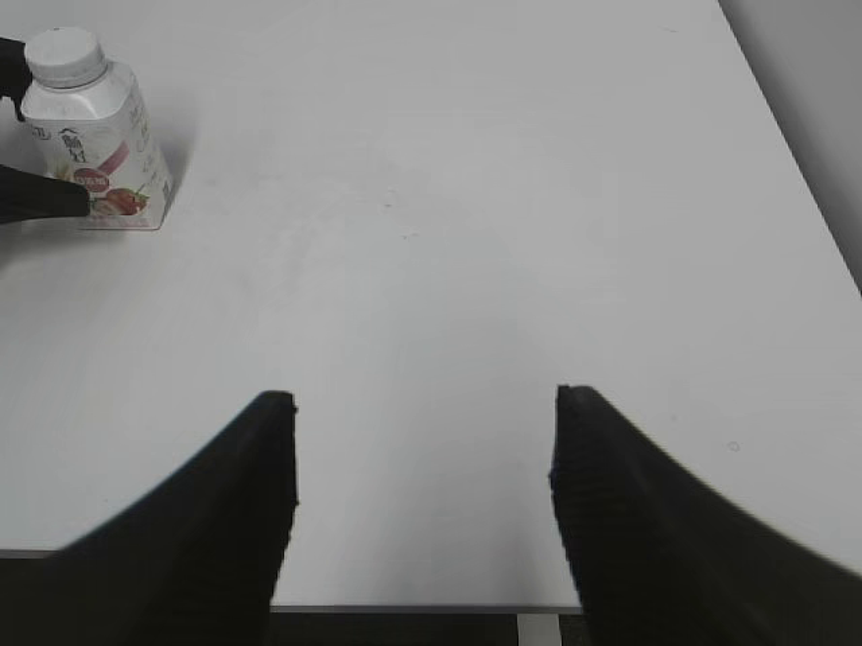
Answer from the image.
1. sideways offset the cap seen at x=63, y=57 vs gripper
No need to be exact.
19 cm left
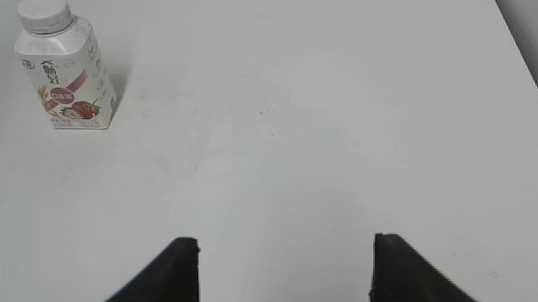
2. sideways offset the cap seen at x=45, y=14 vs gripper
No need to be exact.
18 cm left
